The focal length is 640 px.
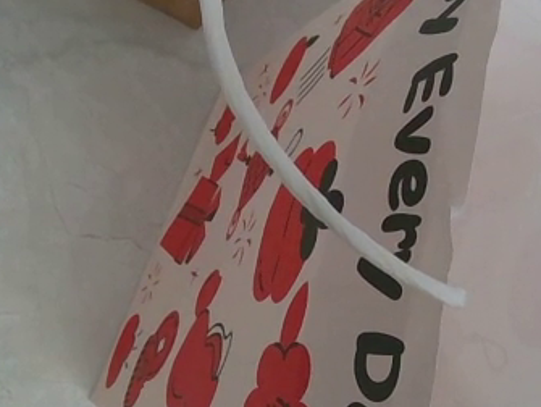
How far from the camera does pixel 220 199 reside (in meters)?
0.295

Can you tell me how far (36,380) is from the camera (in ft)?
1.097

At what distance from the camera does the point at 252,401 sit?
0.603 feet

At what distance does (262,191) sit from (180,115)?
6.47 inches

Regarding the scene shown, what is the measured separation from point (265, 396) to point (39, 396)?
0.203 metres

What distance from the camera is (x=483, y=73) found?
14.6 cm

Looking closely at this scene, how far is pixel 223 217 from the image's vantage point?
276mm

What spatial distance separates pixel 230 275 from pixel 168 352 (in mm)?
51

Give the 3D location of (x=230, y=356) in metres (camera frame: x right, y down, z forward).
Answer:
(-0.013, 0.051, 0.209)

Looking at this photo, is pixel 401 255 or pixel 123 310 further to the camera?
pixel 123 310

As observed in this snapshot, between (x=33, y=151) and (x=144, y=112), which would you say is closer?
(x=33, y=151)

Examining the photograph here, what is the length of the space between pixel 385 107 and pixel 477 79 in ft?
0.128

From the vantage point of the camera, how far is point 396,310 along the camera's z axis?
14.3cm

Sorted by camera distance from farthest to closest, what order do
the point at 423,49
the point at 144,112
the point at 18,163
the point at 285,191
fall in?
the point at 144,112 > the point at 18,163 > the point at 285,191 > the point at 423,49

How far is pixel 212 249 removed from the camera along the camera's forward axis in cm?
27.1

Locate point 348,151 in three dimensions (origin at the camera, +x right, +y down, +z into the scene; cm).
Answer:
(2.3, -1.6, 19.2)

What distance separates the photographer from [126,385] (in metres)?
0.297

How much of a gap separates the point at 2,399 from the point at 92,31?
21.2 cm

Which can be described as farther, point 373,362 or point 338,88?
point 338,88

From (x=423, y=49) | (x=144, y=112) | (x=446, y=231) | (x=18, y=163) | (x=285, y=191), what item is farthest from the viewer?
(x=144, y=112)

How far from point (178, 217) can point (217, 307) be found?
12.3cm

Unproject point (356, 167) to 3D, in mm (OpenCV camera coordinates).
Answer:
(25, -10, 183)

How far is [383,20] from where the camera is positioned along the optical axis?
0.218 metres
